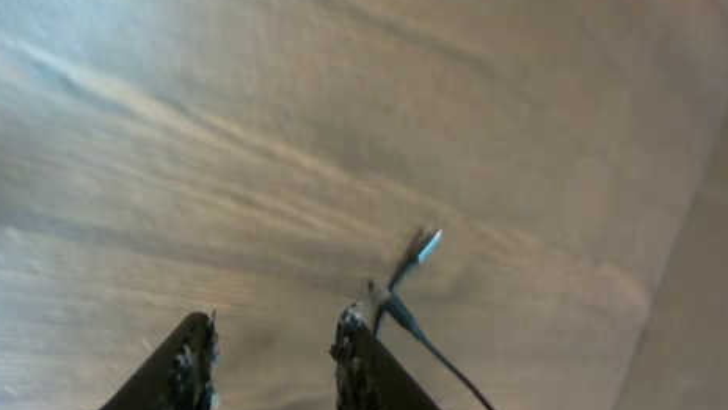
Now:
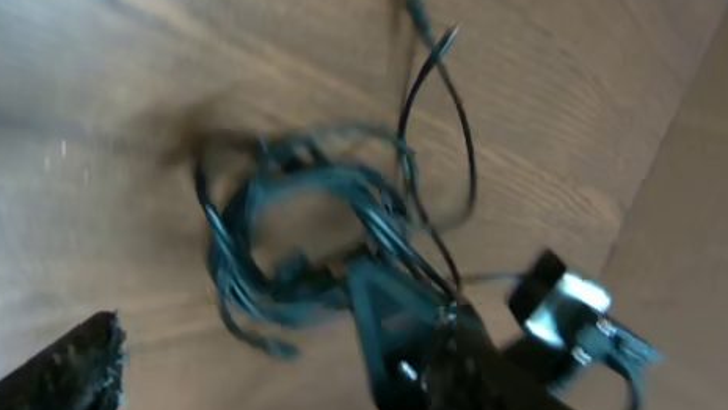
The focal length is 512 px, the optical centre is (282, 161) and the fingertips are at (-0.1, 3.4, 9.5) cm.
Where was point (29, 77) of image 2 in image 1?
out of view
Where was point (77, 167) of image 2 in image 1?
[33, 257]
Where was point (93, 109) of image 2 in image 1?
[44, 195]
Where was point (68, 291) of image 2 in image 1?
[16, 387]
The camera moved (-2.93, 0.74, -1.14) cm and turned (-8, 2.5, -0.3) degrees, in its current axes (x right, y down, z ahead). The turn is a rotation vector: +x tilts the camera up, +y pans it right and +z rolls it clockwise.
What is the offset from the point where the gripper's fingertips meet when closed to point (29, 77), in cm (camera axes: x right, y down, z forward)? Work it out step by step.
Match in image 1: out of view, so can't triangulate
Estimated depth ≈ 22.3 cm
Right of the camera = (x - centre x) * depth / focal length = (29 - 282) * 22.3 / 512 = -11.0 cm
Down from the camera = (y - centre y) * depth / focal length = (77 - 161) * 22.3 / 512 = -3.7 cm
From the fingertips = (right, down, depth) - fingertips = (-11.0, -3.7, 22.3) - (-0.1, 3.4, 9.5) = (-10.9, -7.1, 12.8) cm
Would the fingertips close on that exact spot? no
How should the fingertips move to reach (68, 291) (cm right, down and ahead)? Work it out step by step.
Match in image 1: (16, 387)
Lens distortion: small
Without the rotation = (16, 387) rotated by (8, -2.5, 0.3) degrees = (0, 309)
Shift in x = 0 - 68 = -68 px
Pixels from centre = 0 - 282 = -282 px
Depth = (focal length * move right - pixels from centre * move ahead) / shift = (512 * (-2.93) - (-282) * (-1.14)) / (-68) = (-1500.16 - 321.48) / (-68) = -1821.64 / (-68) = 26.8 cm
Right of the camera = (x - centre x) * depth / focal length = (68 - 282) * 26.8 / 512 = -11.2 cm
Down from the camera = (y - centre y) * depth / focal length = (291 - 161) * 26.8 / 512 = 6.8 cm
From the fingertips = (right, down, depth) - fingertips = (-11.2, 6.8, 26.8) - (-0.1, 3.4, 9.5) = (-11.1, 3.4, 17.3) cm
Would the fingertips close on that exact spot? no
